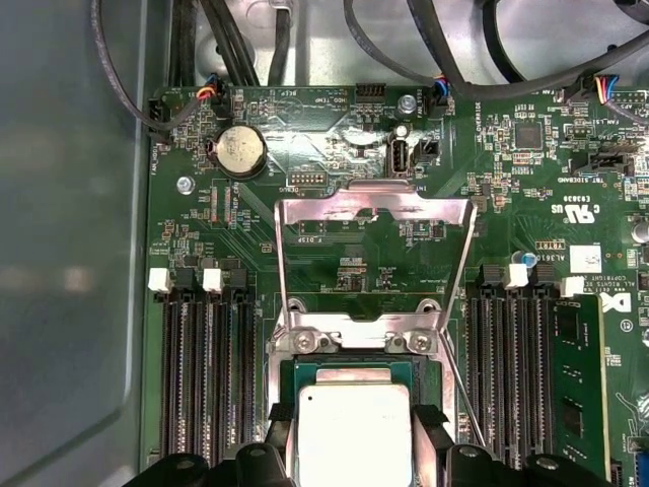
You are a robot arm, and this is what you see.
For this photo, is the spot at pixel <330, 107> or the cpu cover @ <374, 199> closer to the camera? the cpu cover @ <374, 199>
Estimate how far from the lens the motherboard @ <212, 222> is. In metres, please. 0.169 metres
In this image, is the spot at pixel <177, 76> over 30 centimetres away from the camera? no
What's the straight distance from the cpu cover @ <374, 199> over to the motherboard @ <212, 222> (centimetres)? 8.0 centimetres
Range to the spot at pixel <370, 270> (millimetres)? 167 millimetres
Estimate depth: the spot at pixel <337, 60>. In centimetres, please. 18.9 centimetres
